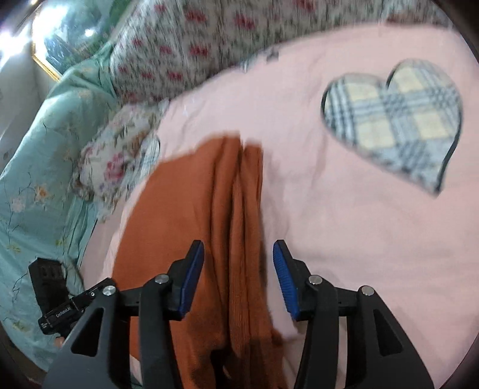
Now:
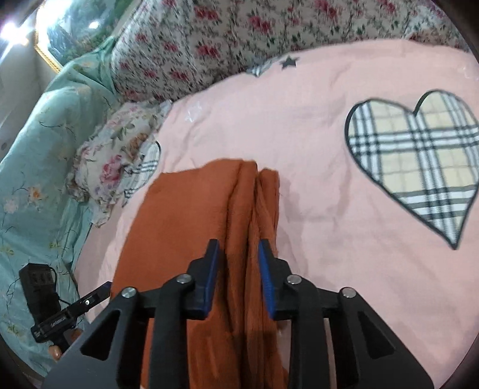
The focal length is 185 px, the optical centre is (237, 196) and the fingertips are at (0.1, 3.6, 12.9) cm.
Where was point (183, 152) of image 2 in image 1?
[180, 143]
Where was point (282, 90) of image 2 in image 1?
[266, 78]
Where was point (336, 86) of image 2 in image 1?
[314, 69]
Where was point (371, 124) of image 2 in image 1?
[346, 95]
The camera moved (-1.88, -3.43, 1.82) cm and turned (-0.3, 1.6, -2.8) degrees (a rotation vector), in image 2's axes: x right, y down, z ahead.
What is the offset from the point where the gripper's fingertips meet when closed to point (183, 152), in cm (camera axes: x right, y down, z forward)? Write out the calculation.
In image 1: (180, 143)
Lens distortion: too large to triangulate
Depth ≈ 33.3 cm
Right of the camera ≈ -10.3 cm
Down from the camera ≈ -8.4 cm
Offset = (right, down, depth) − fingertips = (-10.3, -8.4, 33.3) − (0.1, 3.6, 12.9) = (-10.4, -12.0, 20.4) cm
Would the fingertips close on that exact spot? no
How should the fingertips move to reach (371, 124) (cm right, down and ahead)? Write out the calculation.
In image 1: (346, 95)
Lens distortion: too large to triangulate
Depth ≈ 15.8 cm
Right of the camera ≈ 15.4 cm
Down from the camera ≈ -8.3 cm
Offset = (right, down, depth) − fingertips = (15.4, -8.3, 15.8) − (0.1, 3.6, 12.9) = (15.3, -11.9, 2.9) cm
Would the fingertips close on that exact spot? no
